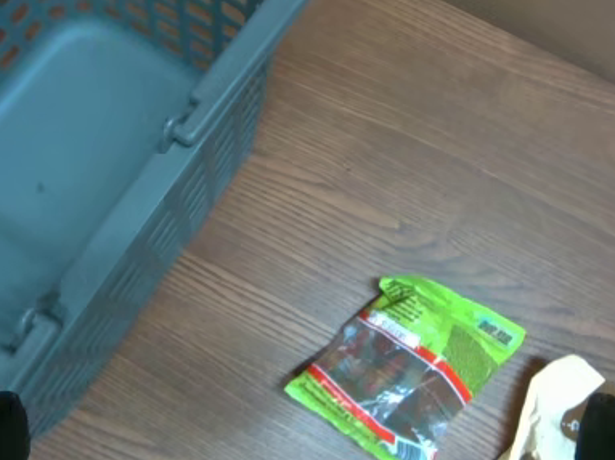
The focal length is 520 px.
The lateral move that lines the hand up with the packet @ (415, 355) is 101 millimetres to the right.
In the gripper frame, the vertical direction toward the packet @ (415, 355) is down.
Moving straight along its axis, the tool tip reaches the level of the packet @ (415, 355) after 281 millimetres.
